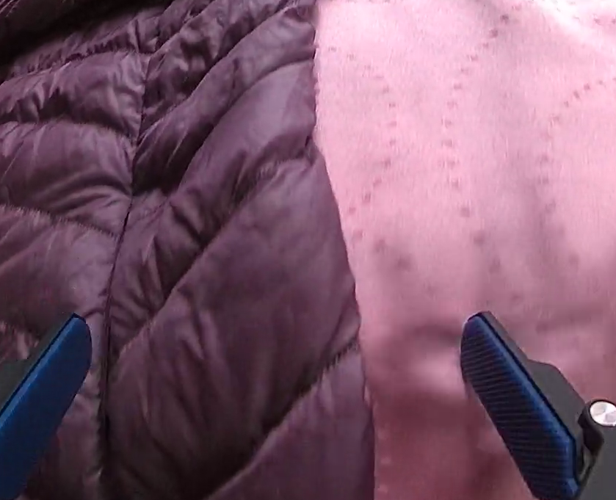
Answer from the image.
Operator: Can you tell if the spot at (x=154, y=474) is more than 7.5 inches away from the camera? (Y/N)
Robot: N
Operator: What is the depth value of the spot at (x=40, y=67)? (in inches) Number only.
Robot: 8.5
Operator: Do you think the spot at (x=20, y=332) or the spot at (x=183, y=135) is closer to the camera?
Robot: spot at (x=20, y=332)
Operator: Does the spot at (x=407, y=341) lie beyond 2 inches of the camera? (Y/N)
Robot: Y
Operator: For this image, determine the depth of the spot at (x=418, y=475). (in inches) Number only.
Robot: 4.6
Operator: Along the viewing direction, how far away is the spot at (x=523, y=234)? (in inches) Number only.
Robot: 5.0
